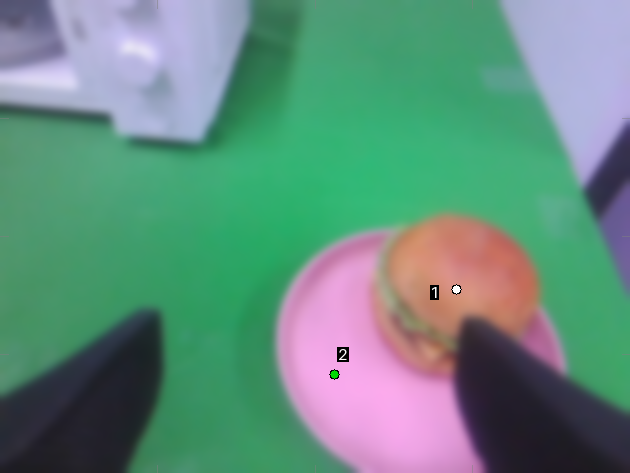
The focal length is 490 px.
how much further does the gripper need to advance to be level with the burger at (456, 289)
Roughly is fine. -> Approximately 17 cm.
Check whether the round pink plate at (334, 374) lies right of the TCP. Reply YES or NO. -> YES.
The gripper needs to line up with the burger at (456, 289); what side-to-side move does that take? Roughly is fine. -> Right 9 cm.
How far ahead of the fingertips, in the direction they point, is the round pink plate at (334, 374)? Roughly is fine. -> Approximately 20 cm.
